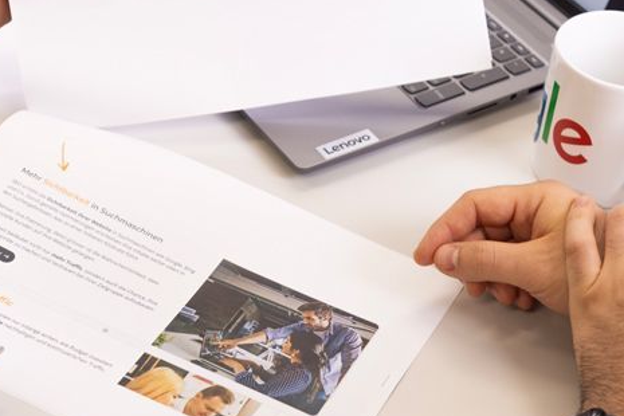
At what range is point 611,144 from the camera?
34.8 inches

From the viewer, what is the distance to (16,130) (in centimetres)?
93

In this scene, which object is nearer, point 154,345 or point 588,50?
point 154,345

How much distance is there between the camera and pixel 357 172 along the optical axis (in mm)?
953

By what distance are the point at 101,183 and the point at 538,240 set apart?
1.14ft

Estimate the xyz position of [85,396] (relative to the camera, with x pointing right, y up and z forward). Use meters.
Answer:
(-0.15, -0.13, 0.75)

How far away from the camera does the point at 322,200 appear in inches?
36.2

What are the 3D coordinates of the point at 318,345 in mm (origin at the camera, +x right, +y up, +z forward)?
(5, -98, 798)

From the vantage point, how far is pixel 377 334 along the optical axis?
0.81 m

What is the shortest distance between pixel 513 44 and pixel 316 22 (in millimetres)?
216

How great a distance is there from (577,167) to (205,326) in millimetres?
333

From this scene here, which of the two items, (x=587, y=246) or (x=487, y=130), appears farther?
(x=487, y=130)

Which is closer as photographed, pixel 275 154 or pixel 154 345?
pixel 154 345

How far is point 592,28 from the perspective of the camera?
0.92 meters

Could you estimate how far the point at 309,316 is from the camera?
0.82 meters

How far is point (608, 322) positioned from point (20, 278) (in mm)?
421

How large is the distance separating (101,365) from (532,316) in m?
0.32

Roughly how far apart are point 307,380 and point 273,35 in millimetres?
320

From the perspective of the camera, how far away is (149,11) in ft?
3.07

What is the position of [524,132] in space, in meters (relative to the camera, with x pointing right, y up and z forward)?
(0.19, 0.07, 1.02)

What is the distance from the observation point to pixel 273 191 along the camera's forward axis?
0.92 m
